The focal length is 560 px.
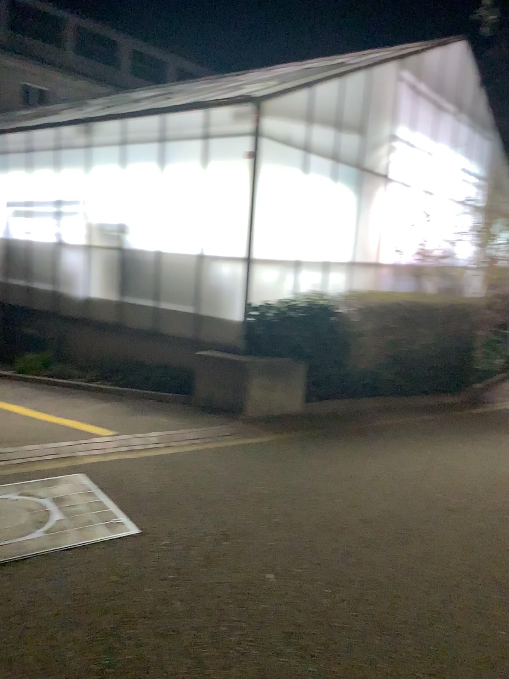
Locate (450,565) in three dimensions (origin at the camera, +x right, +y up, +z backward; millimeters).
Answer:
(1210, -1429, -3453)

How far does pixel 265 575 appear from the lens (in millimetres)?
3164

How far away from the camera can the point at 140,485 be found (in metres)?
4.23

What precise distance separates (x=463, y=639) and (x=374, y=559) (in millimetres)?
768

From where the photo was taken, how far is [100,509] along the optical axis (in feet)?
12.3

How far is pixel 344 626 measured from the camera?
2.77 metres

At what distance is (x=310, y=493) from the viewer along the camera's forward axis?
4.41m

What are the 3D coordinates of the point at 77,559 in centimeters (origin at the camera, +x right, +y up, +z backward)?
(-99, -127, -315)

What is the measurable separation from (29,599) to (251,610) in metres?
1.10

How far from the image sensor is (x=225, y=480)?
4.53 m

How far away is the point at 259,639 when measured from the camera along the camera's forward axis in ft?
8.55

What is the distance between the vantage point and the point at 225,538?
3.57m

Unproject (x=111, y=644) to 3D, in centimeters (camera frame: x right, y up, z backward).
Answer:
(-63, -138, -249)

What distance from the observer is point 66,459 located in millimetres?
4445
